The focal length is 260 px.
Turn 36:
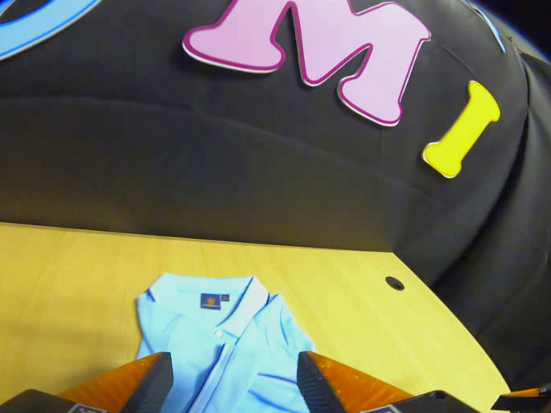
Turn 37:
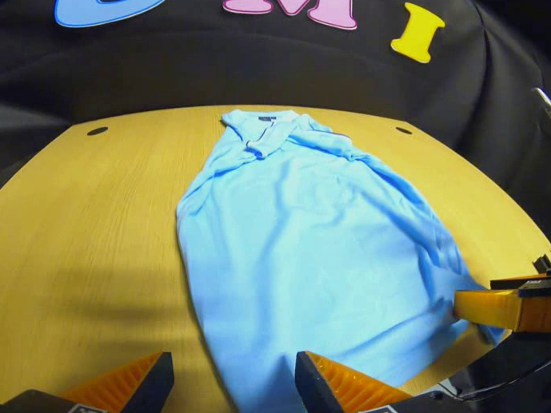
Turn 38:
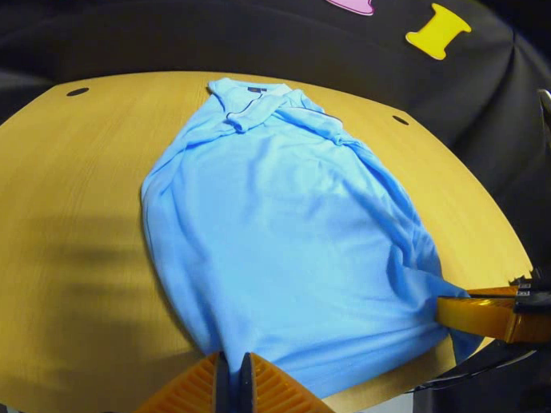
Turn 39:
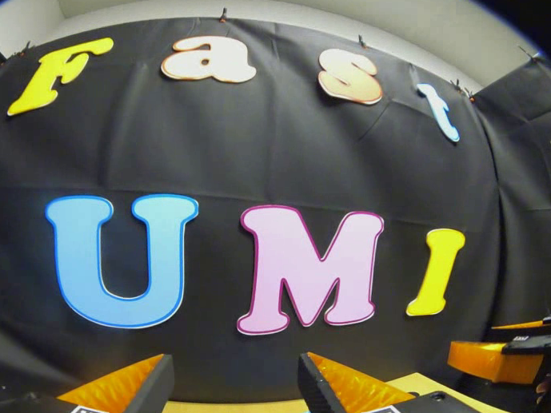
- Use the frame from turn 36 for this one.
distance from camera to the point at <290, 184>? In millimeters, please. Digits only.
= 403
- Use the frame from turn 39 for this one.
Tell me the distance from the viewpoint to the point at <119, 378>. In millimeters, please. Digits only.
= 81
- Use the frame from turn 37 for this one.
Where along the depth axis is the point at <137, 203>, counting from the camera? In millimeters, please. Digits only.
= 267
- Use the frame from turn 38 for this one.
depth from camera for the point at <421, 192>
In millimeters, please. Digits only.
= 366
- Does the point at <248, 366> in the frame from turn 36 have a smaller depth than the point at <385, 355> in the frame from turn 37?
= No
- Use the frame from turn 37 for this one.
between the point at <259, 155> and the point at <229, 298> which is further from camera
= point at <259, 155>
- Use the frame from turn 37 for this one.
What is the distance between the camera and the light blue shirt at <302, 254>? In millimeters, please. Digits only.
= 224
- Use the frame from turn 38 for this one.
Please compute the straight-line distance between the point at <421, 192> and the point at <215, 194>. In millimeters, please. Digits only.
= 317
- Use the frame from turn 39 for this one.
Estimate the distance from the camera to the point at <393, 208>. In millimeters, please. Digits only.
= 631
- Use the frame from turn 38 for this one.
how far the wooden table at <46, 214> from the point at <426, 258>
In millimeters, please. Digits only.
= 381
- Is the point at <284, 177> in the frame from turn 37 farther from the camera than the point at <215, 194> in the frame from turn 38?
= Yes
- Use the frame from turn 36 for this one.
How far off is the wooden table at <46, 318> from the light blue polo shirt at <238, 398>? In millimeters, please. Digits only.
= 234
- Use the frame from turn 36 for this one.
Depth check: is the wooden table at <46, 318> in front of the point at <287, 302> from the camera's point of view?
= Yes
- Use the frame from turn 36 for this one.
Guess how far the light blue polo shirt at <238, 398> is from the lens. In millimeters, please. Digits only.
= 170
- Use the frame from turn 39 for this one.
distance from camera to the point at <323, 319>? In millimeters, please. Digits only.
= 539
